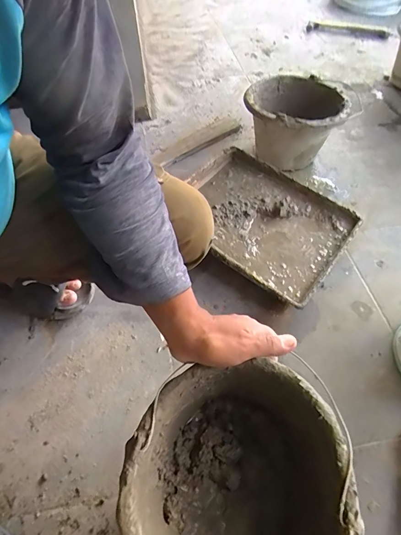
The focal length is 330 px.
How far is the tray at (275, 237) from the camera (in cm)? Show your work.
Edges: (187, 177), (331, 269)
True size: about 36.3 cm
Apparent size = sqrt((331 - 187)^2 + (269 - 177)^2) = 171 px
Depth = focal length * true size / apparent size = 330 * 36.3 / 171 = 70.1 cm
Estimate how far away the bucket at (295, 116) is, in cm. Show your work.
Edges: (245, 106), (361, 107)
True size: about 29.8 cm
Apparent size = sqrt((361 - 245)^2 + (107 - 106)^2) = 116 px
Depth = focal length * true size / apparent size = 330 * 29.8 / 116 = 84.8 cm
